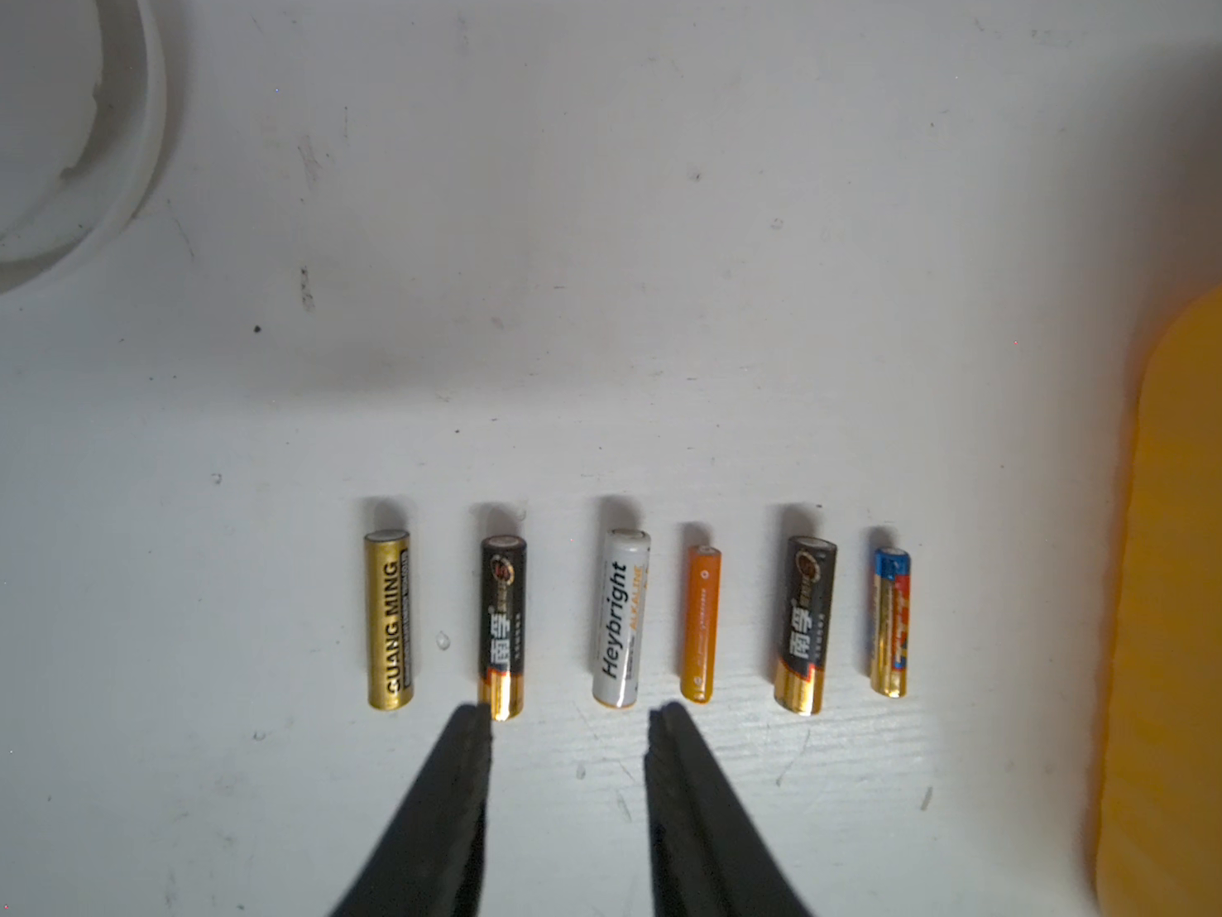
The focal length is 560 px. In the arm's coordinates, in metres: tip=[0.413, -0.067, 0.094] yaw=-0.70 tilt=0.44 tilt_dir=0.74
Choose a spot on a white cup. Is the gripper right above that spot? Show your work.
White cup: at (112, 139)
Where the gripper would land: (558, 571)
Gap right in the picture ≈ -0.120 m
Gap up in the picture ≈ 0.116 m
Picture right, in the arm's axes = (cos(yaw), sin(yaw)) = (cos(-0.70), sin(-0.70)) = (0.765, -0.644)
Picture up, in the arm's axes = (-sin(yaw), cos(yaw)) = (0.644, 0.765)
Move = gap right * picture right + gap up * picture up = -0.120 * (0.765, -0.644) + 0.116 * (0.644, 0.765) = (-0.017, 0.166) m
Goal = tip + move = (0.413, -0.067) + (-0.017, 0.166) = (0.396, 0.099) m
Distance to move = sqrt((-0.017)^2 + 0.166^2) = 0.167 m
Lined up (within 0.02 m)? 0.167 >= 0.02, so no
